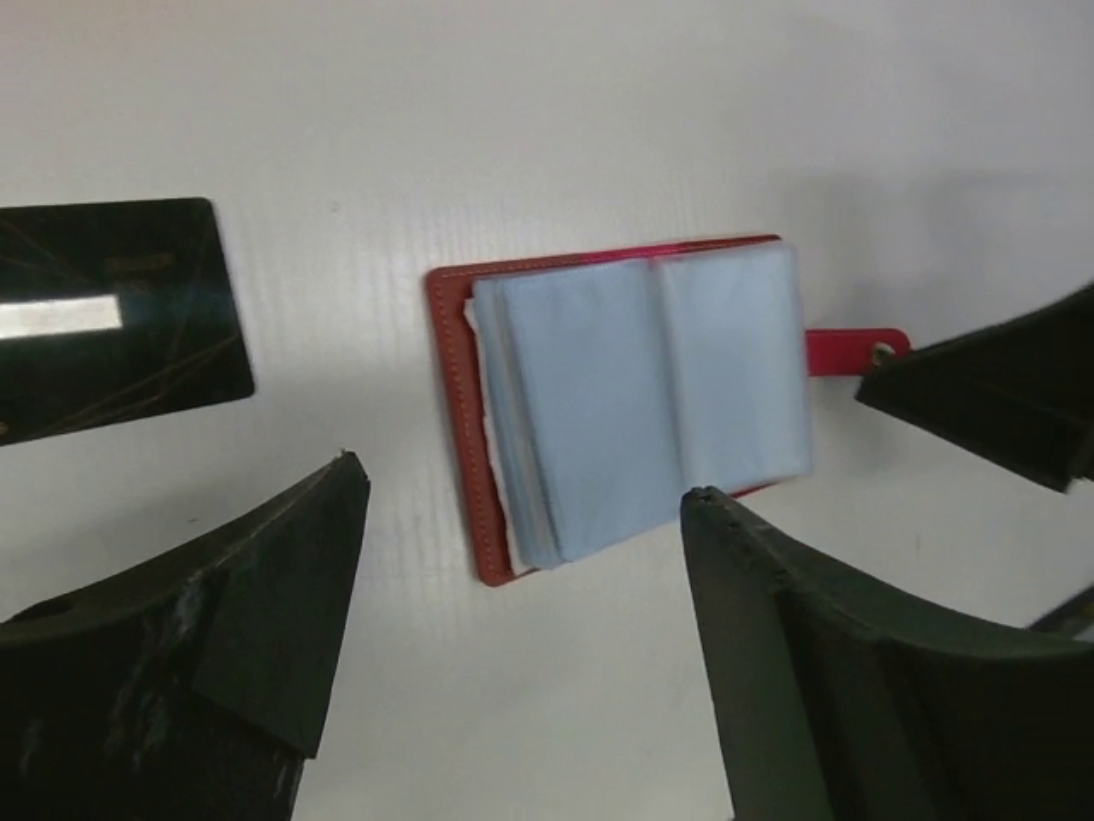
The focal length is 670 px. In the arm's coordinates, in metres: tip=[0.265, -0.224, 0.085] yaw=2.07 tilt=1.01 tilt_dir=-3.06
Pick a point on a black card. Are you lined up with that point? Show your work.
Black card: pixel (120, 324)
Where the gripper would land if lowered straight down: (410, 481)
Offset right in the image ≈ -0.076 m
Offset up in the image ≈ 0.044 m
Image right, in the arm's axes = (cos(yaw), sin(yaw)) = (cos(2.07), sin(2.07)) = (-0.479, 0.878)
Image up, in the arm's axes = (-sin(yaw), cos(yaw)) = (-0.878, -0.479)
Move = offset right · image right + offset up · image up = -0.076 · (-0.479, 0.878) + 0.044 · (-0.878, -0.479) = (-0.002, -0.088) m
Goal = tip + move = (0.265, -0.224) + (-0.002, -0.088) = (0.263, -0.312) m
Distance to move = √((-0.002)² + (-0.088)²) = 0.088 m
Lined up (within 0.02 m)? 0.088 ≥ 0.02, so no
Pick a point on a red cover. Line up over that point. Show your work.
Red cover: pixel (838, 351)
Where the gripper would land if lowered straight down: (410, 481)
Offset right in the image ≈ 0.190 m
Offset up in the image ≈ 0.049 m
Image right, in the arm's axes = (cos(yaw), sin(yaw)) = (cos(2.07), sin(2.07)) = (-0.479, 0.878)
Image up, in the arm's axes = (-sin(yaw), cos(yaw)) = (-0.878, -0.479)
Move = offset right · image right + offset up · image up = 0.190 · (-0.479, 0.878) + 0.049 · (-0.878, -0.479) = (-0.134, 0.143) m
Goal = tip + move = (0.265, -0.224) + (-0.134, 0.143) = (0.131, -0.081) m
Distance to move = √((-0.134)² + 0.143²) = 0.196 m
Lined up before moving (within 0.02 m)? 0.196 ≥ 0.02, so no
